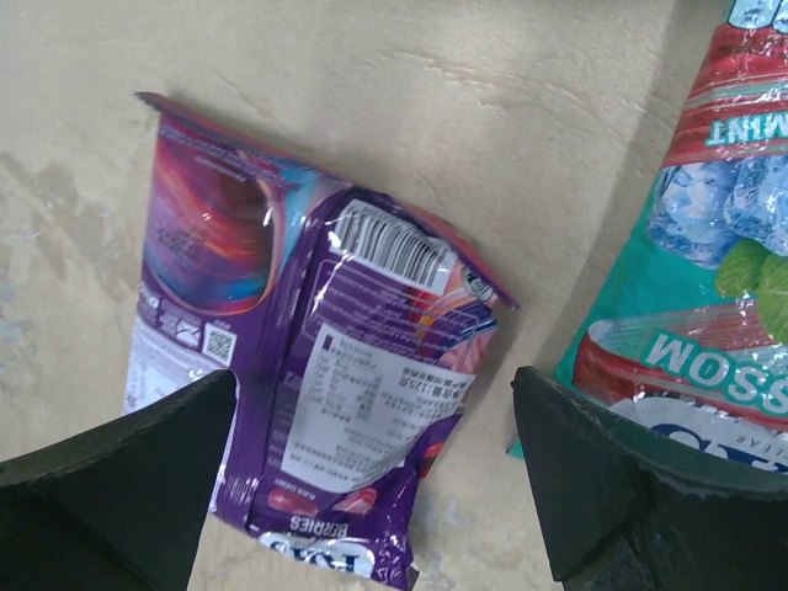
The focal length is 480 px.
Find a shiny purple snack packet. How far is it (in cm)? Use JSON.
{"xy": [342, 302], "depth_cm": 13.9}
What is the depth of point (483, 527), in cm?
18.9
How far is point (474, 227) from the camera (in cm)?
15.2
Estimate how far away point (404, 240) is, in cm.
13.3
